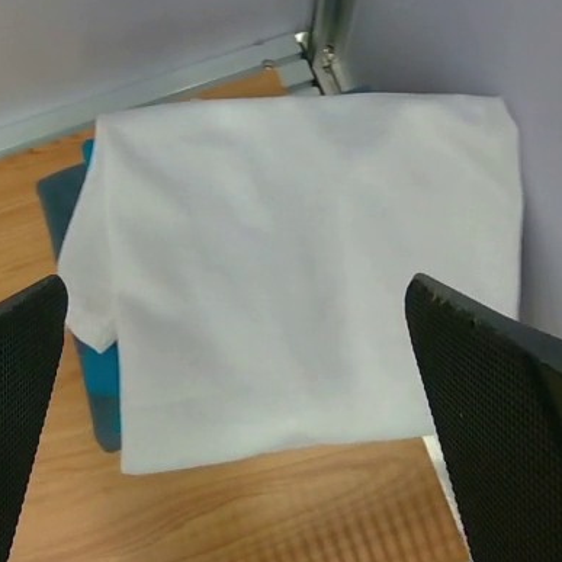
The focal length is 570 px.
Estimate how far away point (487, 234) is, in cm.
31.0
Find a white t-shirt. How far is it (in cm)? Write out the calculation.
Pixel: (292, 247)
Opposite edges: (270, 98), (317, 444)
Span in pixels = sqrt((317 - 270)**2 + (444 - 98)**2) = 349 px
Physical span ~ 20.3 cm
Distance from the camera = focal length * physical span / span in pixels = 570 * 20.3 / 349 = 33.2 cm
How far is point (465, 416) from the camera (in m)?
0.113
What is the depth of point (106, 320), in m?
0.340
